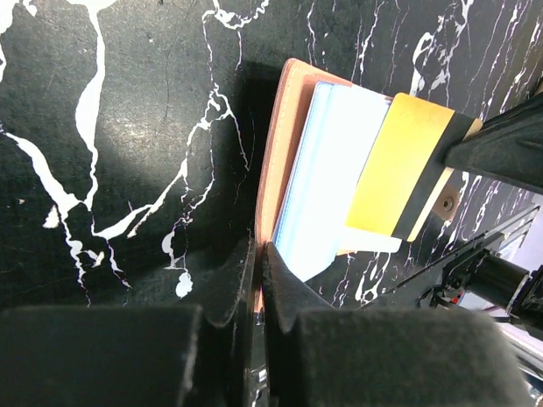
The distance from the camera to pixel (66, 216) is four inches.
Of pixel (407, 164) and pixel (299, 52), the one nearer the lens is pixel (299, 52).
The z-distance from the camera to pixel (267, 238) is six inches.
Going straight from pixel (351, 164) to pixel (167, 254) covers four inches.
